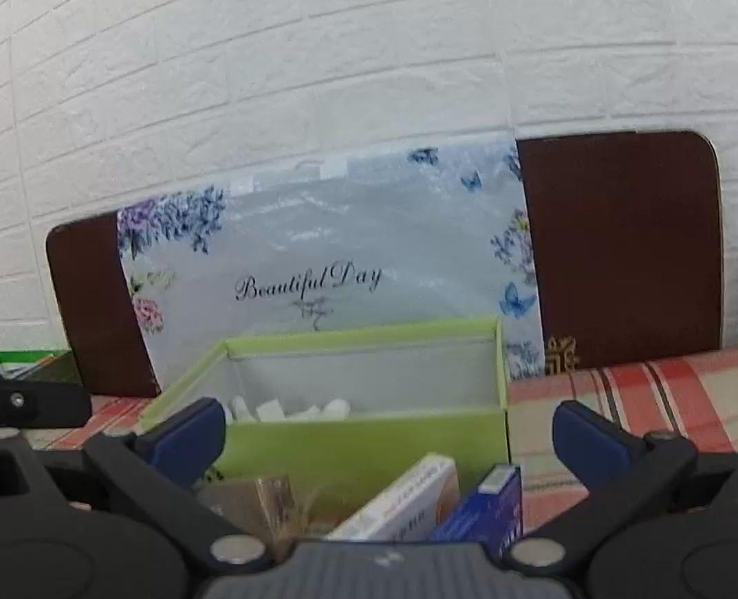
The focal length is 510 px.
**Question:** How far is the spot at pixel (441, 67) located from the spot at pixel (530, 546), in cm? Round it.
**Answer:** 50 centimetres.

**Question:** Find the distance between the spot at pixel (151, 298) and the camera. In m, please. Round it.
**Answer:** 0.60 metres.

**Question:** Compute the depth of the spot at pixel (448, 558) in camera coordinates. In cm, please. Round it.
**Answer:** 6 centimetres.

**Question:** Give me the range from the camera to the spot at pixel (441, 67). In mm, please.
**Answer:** 480 millimetres.

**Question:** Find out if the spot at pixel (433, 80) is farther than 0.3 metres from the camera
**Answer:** Yes.

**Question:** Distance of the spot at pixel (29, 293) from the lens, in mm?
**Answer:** 693 millimetres.

